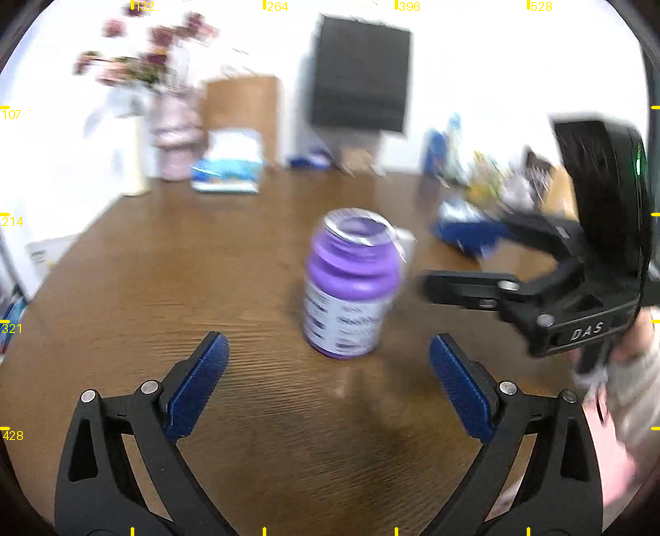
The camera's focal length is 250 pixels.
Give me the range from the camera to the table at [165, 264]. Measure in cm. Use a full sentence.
The table at [165, 264] lies at roughly 26 cm from the camera.
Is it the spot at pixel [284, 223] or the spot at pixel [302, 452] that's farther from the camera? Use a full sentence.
Checking the spot at pixel [284, 223] against the spot at pixel [302, 452], the farther from the camera turns out to be the spot at pixel [284, 223].
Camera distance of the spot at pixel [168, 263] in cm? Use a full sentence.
In this image, the depth of the spot at pixel [168, 263] is roughly 27 cm.
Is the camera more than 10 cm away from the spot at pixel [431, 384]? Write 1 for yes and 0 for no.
1
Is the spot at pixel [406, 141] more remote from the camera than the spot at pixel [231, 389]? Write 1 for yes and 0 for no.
1
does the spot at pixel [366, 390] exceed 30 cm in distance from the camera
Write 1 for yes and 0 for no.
0
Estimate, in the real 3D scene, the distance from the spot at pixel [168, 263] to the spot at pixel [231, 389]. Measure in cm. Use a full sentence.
Between the spot at pixel [168, 263] and the spot at pixel [231, 389], the distance is 19 cm.
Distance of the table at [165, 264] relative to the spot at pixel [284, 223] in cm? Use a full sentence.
As the crow flies, the spot at pixel [284, 223] to the table at [165, 264] is 18 cm.
